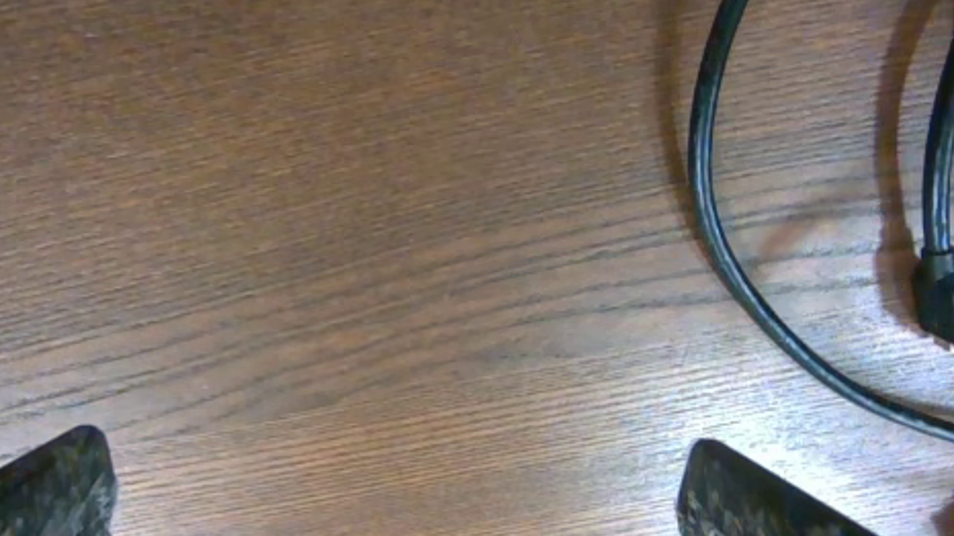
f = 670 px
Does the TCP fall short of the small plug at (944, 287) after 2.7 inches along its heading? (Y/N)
Y
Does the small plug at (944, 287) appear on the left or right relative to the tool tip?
Right for the small plug at (944, 287).
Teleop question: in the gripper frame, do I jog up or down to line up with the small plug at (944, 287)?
You'd move down.
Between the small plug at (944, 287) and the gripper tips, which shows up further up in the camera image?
The small plug at (944, 287) is further up in the camera image.
